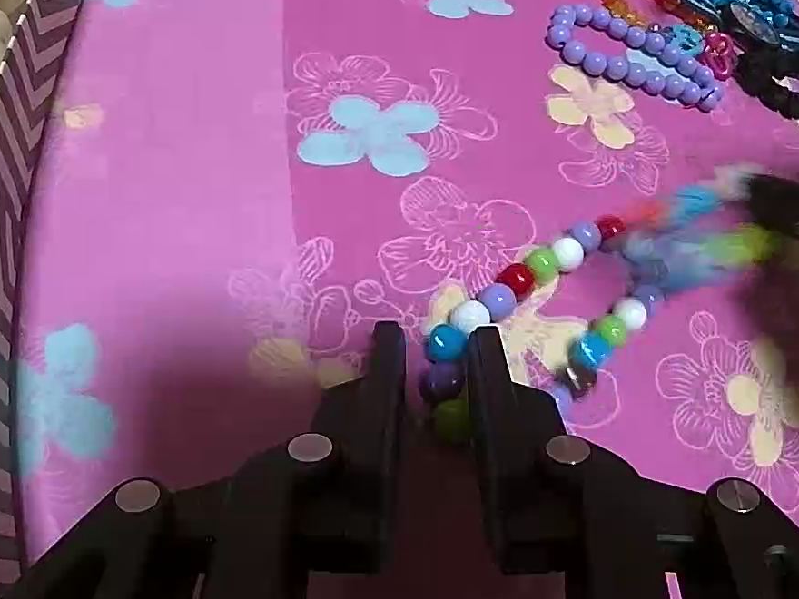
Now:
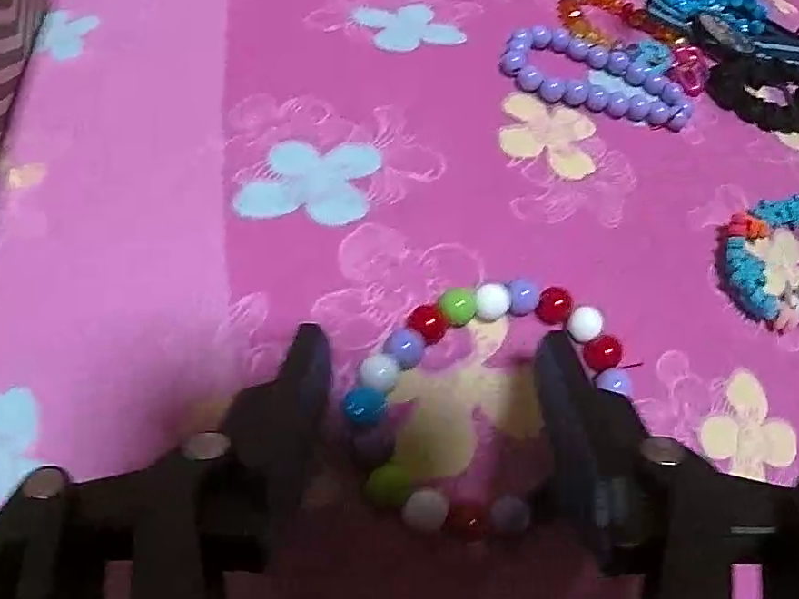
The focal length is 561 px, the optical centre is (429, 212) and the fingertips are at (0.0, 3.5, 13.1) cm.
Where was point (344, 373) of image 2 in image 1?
[409, 315]
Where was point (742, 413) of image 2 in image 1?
[764, 375]
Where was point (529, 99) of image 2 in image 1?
[573, 71]
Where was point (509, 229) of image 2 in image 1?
[558, 189]
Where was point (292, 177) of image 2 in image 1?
[353, 129]
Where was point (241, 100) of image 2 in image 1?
[300, 54]
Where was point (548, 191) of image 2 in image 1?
[593, 158]
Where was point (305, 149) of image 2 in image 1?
[366, 103]
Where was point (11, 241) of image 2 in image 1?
[68, 181]
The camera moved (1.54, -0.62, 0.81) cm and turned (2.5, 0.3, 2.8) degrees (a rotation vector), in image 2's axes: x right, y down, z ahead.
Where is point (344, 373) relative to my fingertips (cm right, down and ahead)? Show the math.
Same point in image 1: (409, 315)
Lens distortion: small
Without the rotation = (409, 315) rotated by (-2.5, -0.3, -2.8) degrees = (412, 341)
Shift in x = 412 − 344 = 68 px
Pixels from centre = 412 − 429 = -17 px
Depth = (focal length × move right − pixels from centre × move ahead) ÷ shift = (561 × 1.54 − (-17) × 0.81) ÷ 68 = (863.94 − (-13.77)) ÷ 68 = 877.71 ÷ 68 = 12.9 cm
Right of the camera = (x − centre x) × depth ÷ focal length = (344 − 429) × 12.9 ÷ 561 = -2.0 cm
Down from the camera = (y − centre y) × depth ÷ focal length = (373 − 212) × 12.9 ÷ 561 = 3.7 cm
From the fingertips = (right, down, depth) − fingertips = (-2.0, 3.7, 12.9) − (0.0, 3.5, 13.1) = (-2.0, 0.2, -0.2) cm
Would the fingertips close on that exact spot? maybe
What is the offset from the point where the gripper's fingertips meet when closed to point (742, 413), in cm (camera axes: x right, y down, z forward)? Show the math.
Same point in image 1: (764, 375)
Lens distortion: too large to triangulate
Estimated depth ≈ 13.7 cm
Right of the camera ≈ 9.1 cm
Down from the camera ≈ 5.8 cm
From the fingertips = (right, down, depth) − fingertips = (9.1, 5.8, 13.7) − (0.0, 3.5, 13.1) = (9.1, 2.3, 0.6) cm
Would the fingertips close on that exact spot? no
